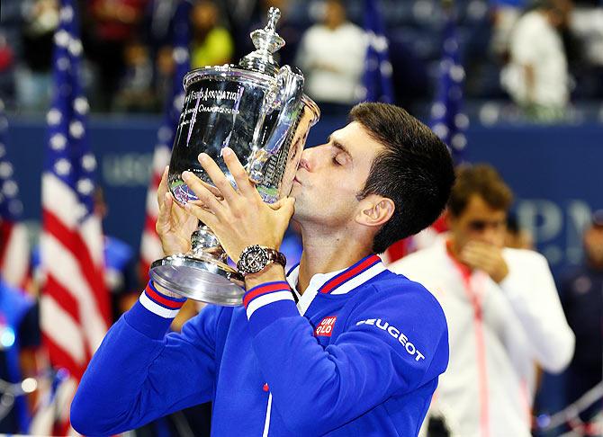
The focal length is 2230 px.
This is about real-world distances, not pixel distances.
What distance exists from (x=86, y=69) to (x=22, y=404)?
856 cm

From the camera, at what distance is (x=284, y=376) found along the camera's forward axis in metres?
4.57

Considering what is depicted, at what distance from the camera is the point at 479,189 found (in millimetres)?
9562

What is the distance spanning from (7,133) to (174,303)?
1361 centimetres

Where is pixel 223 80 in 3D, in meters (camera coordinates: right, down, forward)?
(-0.18, -0.31, 5.03)

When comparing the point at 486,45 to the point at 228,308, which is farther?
the point at 486,45

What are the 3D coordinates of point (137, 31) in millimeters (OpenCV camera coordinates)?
(-1598, -1826, 21719)

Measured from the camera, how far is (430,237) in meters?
13.8

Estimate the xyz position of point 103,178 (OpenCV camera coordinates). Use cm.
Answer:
(-166, -34, 1872)

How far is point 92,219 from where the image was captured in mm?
13633

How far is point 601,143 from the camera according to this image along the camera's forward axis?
56.3ft

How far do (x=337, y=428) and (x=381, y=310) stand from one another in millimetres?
280

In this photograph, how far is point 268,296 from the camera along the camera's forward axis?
4727mm

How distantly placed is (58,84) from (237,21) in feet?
21.4

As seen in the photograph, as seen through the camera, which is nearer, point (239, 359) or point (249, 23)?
point (239, 359)

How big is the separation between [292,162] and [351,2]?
18407mm

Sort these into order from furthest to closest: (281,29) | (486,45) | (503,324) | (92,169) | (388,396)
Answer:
1. (486,45)
2. (281,29)
3. (92,169)
4. (503,324)
5. (388,396)

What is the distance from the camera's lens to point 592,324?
15.8 meters

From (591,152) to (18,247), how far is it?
4.74 m

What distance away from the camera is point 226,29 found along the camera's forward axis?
65.0ft

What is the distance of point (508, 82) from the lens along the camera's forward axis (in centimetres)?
1984

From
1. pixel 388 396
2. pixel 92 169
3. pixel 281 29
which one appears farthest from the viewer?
pixel 281 29

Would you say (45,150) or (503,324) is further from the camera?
(45,150)
